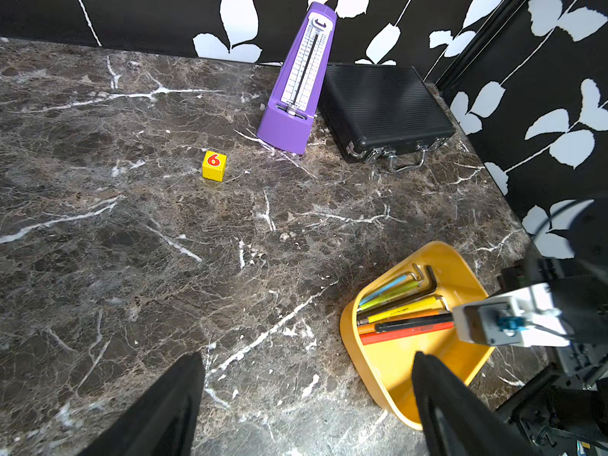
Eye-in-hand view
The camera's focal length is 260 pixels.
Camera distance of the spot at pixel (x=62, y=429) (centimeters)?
About 24.9 cm.
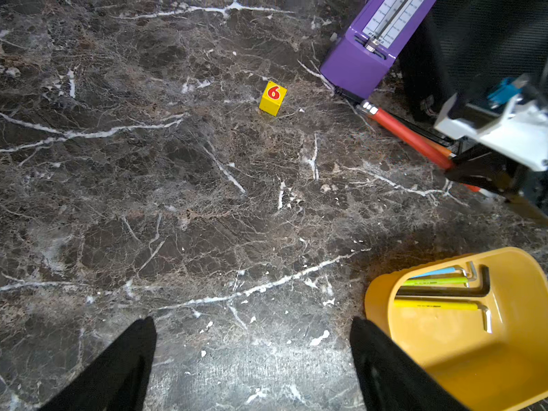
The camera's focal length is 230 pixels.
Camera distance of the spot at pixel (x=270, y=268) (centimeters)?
About 31.3 cm.
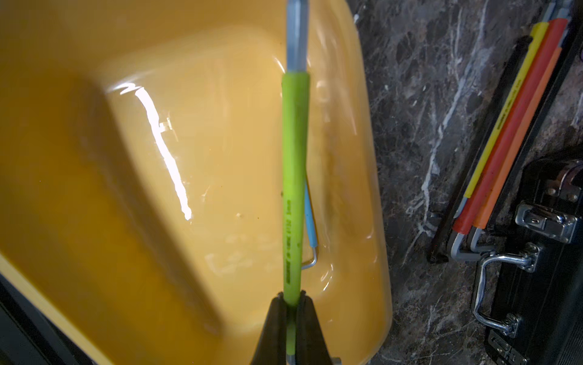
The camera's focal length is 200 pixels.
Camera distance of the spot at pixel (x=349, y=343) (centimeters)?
About 15.6 cm.
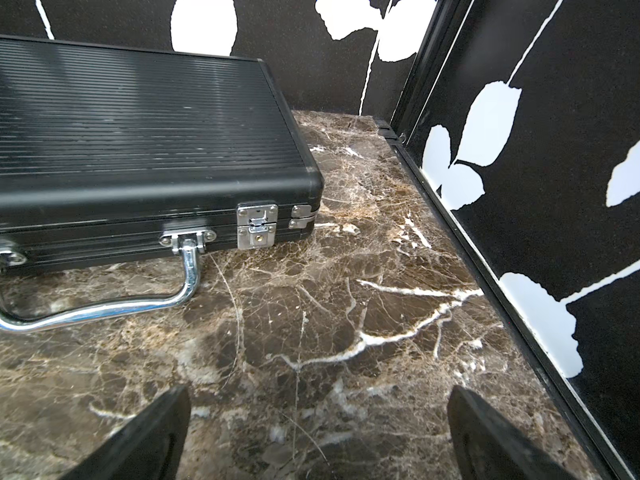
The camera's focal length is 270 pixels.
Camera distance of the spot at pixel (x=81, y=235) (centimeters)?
About 15.1 cm.
